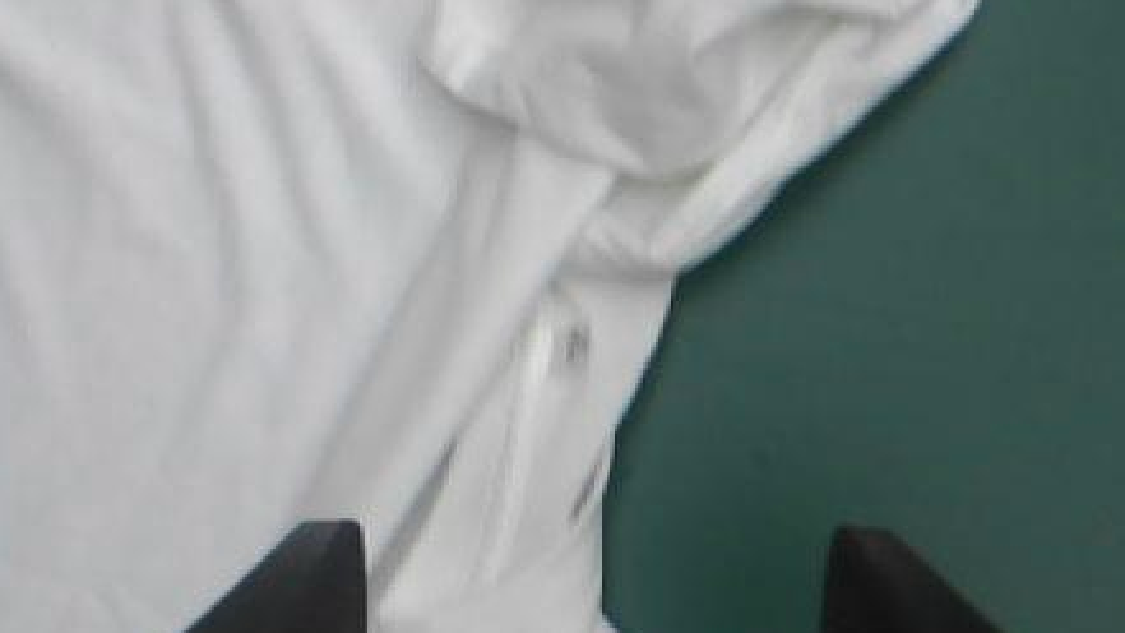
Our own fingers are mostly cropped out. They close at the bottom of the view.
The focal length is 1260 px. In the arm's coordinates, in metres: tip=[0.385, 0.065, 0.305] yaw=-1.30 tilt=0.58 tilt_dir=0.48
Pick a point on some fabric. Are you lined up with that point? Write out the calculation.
Fabric: pixel (266, 123)
Spot straight below the gripper: (690, 570)
Error right in the picture ≈ -0.122 m
Error up in the picture ≈ 0.125 m
Picture right, in the arm's axes = (cos(yaw), sin(yaw)) = (cos(-1.30), sin(-1.30)) = (0.267, -0.964)
Picture up, in the arm's axes = (-sin(yaw), cos(yaw)) = (0.964, 0.267)
Move = error right × picture right + error up × picture up = -0.122 × (0.267, -0.964) + 0.125 × (0.964, 0.267) = (0.088, 0.151) m
New position = tip + move = (0.385, 0.065) + (0.088, 0.151) = (0.473, 0.216) m
Length of the move = √(0.088² + 0.151²) = 0.175 m
Lined up (within 0.02 m)? 0.175 ≥ 0.02, so no
